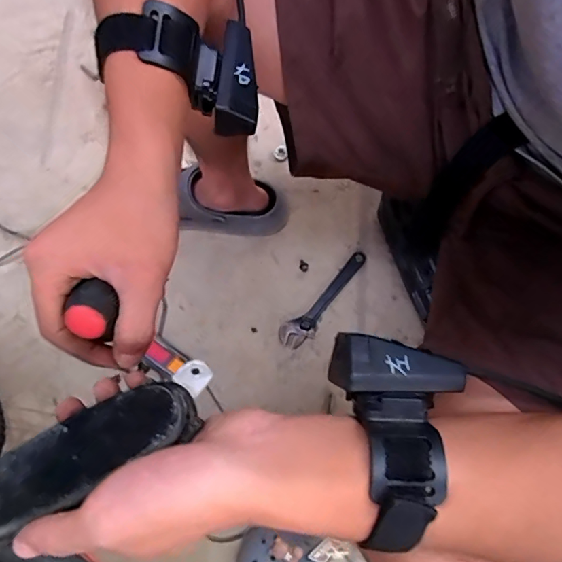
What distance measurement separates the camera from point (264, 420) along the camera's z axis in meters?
0.229

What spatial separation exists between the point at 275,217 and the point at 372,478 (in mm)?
577

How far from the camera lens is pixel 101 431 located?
0.824 ft

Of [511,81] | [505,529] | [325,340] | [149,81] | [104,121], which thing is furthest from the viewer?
[104,121]

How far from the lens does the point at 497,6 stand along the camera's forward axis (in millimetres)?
374

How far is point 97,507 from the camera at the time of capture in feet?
0.647

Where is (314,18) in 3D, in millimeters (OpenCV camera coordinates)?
(28, -201, 363)

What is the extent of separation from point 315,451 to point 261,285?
1.779 feet

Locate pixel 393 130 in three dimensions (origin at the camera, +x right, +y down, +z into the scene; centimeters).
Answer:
(10.1, -13.2, 40.3)

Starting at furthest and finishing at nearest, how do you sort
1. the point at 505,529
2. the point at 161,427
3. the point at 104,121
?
the point at 104,121
the point at 161,427
the point at 505,529

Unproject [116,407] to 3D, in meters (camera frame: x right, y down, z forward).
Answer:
(-0.090, 0.071, 0.258)

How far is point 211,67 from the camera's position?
1.015 ft

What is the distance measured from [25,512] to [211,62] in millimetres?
281

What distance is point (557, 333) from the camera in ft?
0.982

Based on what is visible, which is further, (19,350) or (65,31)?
(65,31)

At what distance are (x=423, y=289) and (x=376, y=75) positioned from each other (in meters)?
0.349

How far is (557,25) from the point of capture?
0.251 metres

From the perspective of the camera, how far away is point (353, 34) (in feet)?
1.197

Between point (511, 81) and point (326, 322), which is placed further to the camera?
point (326, 322)

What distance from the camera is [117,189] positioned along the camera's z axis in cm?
26.4

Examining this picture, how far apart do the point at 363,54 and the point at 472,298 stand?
0.716ft

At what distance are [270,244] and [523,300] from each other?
1.564ft
